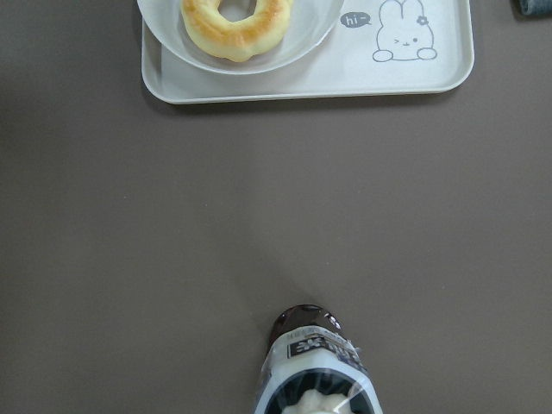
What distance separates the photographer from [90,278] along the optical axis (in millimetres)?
366

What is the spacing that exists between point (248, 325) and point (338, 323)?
0.259ft

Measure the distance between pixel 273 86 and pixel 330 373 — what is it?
0.27m

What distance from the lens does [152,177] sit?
0.37 metres

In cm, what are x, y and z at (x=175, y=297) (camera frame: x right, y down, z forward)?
(-9.2, 8.3, 36.0)

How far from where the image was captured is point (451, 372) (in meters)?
0.34

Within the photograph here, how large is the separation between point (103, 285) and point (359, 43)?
32.7 centimetres

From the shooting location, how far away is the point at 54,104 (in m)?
0.39

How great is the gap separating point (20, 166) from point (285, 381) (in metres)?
0.34

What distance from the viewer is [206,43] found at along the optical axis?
1.171ft

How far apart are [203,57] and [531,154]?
31.5cm

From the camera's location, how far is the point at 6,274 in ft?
1.21

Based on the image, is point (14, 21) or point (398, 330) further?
point (14, 21)

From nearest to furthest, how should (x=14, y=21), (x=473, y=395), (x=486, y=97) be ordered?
(x=473, y=395) < (x=486, y=97) < (x=14, y=21)

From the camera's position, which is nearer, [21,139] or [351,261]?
[351,261]

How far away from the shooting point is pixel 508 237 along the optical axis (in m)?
0.35

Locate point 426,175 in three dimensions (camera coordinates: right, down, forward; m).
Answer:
(0.136, -0.028, 0.363)

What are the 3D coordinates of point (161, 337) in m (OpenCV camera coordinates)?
(-0.103, 0.118, 0.357)

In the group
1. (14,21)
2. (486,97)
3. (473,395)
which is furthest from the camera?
(14,21)

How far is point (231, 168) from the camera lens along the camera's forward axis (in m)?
0.37

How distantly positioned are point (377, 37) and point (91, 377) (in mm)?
408

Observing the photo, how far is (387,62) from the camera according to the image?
37.5cm

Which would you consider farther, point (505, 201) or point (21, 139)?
point (21, 139)
